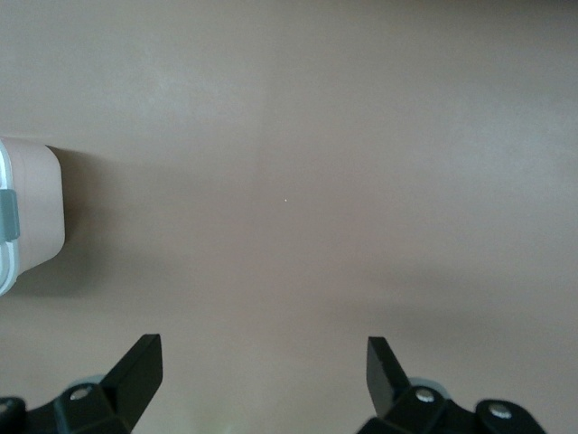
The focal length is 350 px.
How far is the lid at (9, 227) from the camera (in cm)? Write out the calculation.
Real size ≈ 15.4 cm
Opposite edges: (9, 165), (9, 288)
Apparent size = 288 - 165 = 123 px
Depth = focal length * real size / apparent size = 350 * 15.4 / 123 = 43.8 cm
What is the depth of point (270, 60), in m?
0.530
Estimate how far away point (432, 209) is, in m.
0.556
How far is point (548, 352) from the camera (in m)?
0.586
